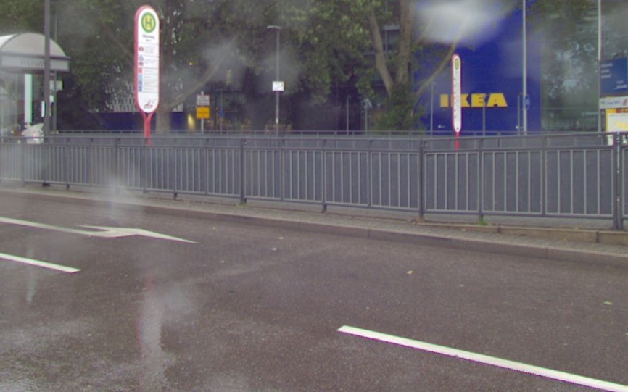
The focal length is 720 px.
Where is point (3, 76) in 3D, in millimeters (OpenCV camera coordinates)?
(-6418, -2376, 14313)

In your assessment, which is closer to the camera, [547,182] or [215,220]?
[547,182]

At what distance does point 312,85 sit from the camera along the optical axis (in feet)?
160

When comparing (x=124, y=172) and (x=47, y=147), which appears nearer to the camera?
(x=124, y=172)

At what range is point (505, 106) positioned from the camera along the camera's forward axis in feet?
193

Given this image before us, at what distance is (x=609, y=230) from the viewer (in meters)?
7.53

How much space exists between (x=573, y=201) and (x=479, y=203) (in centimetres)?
101

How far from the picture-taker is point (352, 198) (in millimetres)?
9337

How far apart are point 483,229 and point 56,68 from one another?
10.8 m

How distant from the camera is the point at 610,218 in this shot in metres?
7.56

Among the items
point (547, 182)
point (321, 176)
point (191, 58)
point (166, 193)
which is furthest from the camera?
point (191, 58)

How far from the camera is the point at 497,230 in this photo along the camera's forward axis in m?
8.08

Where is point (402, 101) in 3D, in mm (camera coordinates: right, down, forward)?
(4361, -4565, 36012)

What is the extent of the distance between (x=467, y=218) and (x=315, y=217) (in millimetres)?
1872

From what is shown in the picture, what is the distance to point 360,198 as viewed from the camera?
9.27 metres

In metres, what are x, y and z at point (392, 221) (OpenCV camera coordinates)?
(0.93, 0.28, 8.87)

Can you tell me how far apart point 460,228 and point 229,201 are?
390cm

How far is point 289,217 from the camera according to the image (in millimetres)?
9448

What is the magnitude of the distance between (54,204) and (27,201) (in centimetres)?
81

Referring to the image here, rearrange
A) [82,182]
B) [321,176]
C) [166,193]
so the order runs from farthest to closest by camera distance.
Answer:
[82,182]
[166,193]
[321,176]

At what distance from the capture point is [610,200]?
299 inches

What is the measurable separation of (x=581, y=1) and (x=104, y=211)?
1208 inches

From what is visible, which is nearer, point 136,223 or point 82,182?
point 136,223
